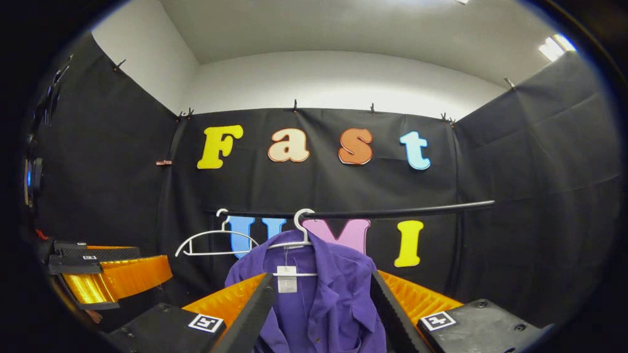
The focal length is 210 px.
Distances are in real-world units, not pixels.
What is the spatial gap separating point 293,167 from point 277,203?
0.225 meters

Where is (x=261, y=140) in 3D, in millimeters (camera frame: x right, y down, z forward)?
(-297, -228, 1084)

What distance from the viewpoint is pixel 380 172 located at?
1022 mm

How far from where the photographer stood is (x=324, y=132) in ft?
3.656

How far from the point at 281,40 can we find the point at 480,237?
261.9 cm

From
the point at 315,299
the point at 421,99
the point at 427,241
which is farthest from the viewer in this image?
the point at 421,99

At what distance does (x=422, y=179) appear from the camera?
3.247 feet

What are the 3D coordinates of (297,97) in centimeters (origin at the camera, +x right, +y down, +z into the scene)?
(-14.7, -78.3, 162.6)

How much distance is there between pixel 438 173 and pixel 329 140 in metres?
0.660

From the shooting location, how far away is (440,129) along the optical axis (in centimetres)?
109.8

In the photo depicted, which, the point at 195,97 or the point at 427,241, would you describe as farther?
the point at 195,97

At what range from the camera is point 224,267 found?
844 mm

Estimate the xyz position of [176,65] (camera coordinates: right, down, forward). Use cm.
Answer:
(-151.2, -138.9, 146.1)

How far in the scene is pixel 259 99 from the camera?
163.4cm

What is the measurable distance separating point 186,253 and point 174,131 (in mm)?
1016

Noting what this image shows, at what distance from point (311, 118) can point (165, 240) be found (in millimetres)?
1194

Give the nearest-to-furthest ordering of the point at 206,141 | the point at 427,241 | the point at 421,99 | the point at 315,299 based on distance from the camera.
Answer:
the point at 315,299 → the point at 427,241 → the point at 206,141 → the point at 421,99

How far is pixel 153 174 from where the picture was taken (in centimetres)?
90.2

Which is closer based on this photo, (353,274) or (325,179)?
(353,274)

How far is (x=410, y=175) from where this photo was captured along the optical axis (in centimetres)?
100.2

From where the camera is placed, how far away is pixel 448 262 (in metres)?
0.822

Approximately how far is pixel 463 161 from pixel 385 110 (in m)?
0.633

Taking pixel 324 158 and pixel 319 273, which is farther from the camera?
pixel 324 158
